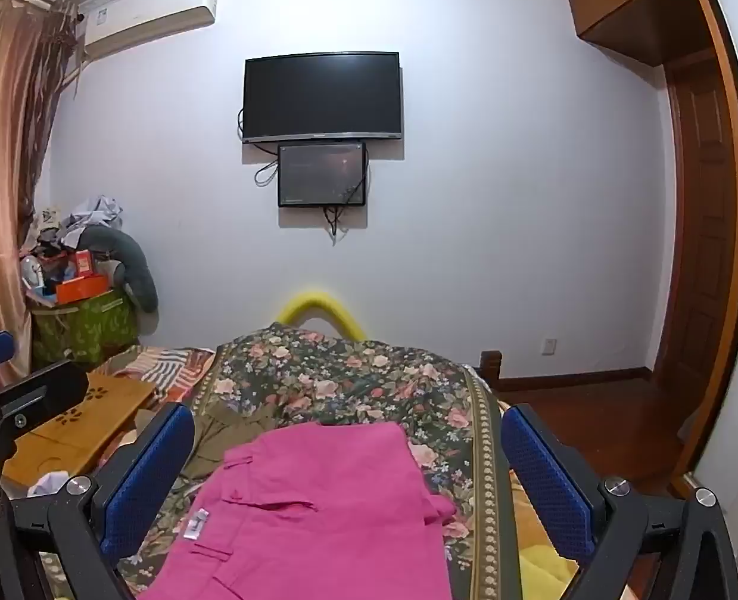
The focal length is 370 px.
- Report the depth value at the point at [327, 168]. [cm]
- Somewhere near 156.0 cm.
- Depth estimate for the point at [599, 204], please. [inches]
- Its depth is about 66.7 in.
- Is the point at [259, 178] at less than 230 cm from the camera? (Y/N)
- Y
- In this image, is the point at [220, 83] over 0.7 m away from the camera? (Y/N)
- Y
